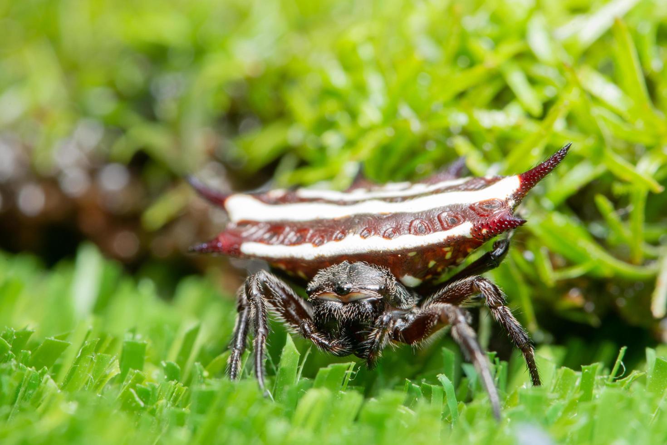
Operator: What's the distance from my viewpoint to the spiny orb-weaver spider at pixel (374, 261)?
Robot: approx. 0.026 metres
